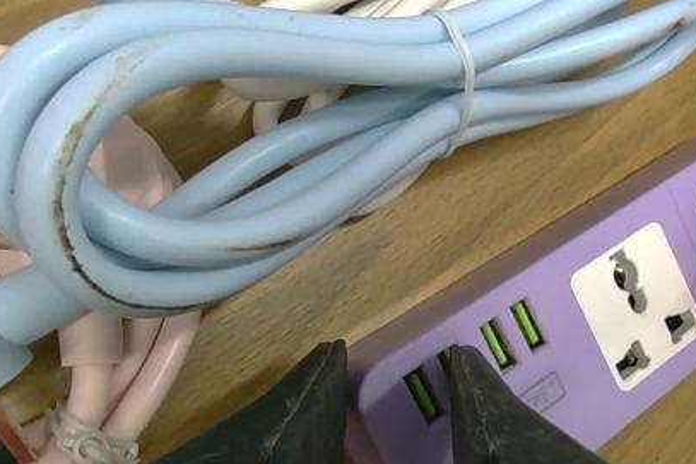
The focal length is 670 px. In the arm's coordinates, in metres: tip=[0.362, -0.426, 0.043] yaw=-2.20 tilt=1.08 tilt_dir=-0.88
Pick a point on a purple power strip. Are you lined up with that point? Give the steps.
Purple power strip: pixel (397, 444)
Spot straight below the gripper: (397, 356)
Gap right in the picture: about -0.001 m
Gap up in the picture: about -0.019 m
Picture right, in the arm's axes = (cos(yaw), sin(yaw)) = (cos(-2.20), sin(-2.20)) = (-0.589, -0.808)
Picture up, in the arm's axes = (-sin(yaw), cos(yaw)) = (0.808, -0.589)
Move = gap right * picture right + gap up * picture up = -0.001 * (-0.589, -0.808) + (-0.019) * (0.808, -0.589) = (-0.015, 0.012) m
New position = tip + move = (0.362, -0.426) + (-0.015, 0.012) = (0.347, -0.414) m
Length of the move = sqrt((-0.015)^2 + 0.012^2) = 0.019 m
Lined up (within 0.02 m)? 0.019 < 0.02, so yes
